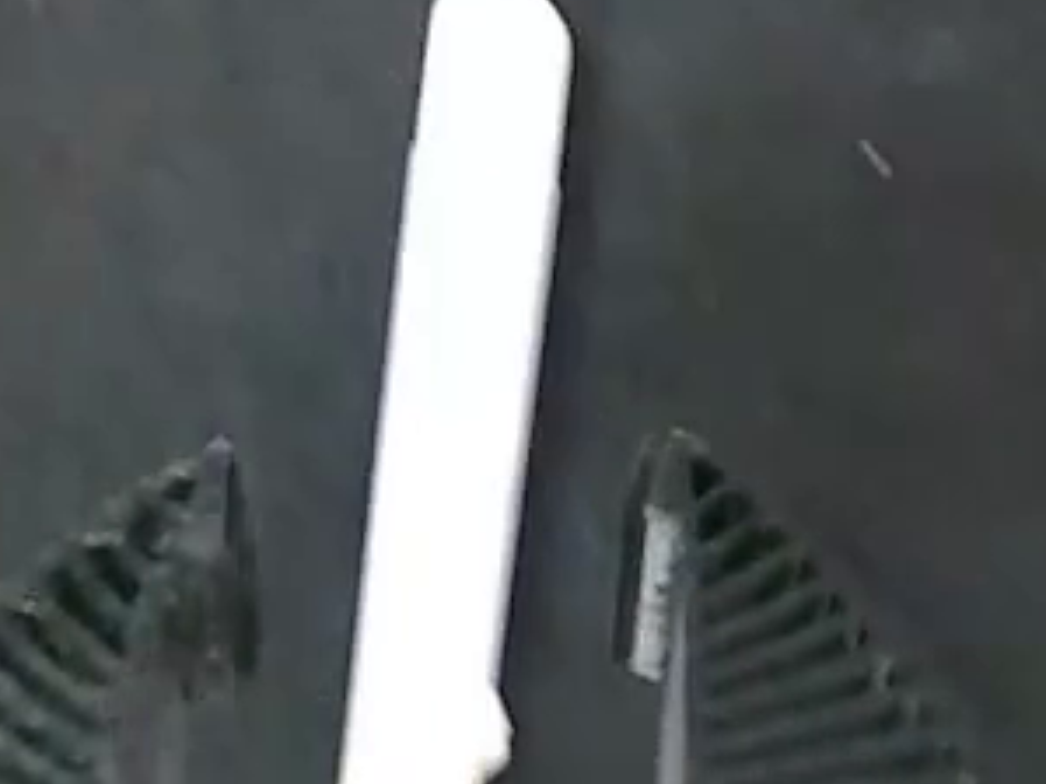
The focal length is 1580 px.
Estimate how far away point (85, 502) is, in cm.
15.2
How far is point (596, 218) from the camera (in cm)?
14.5
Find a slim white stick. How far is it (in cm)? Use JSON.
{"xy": [425, 726], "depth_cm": 15.0}
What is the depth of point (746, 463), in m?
0.15
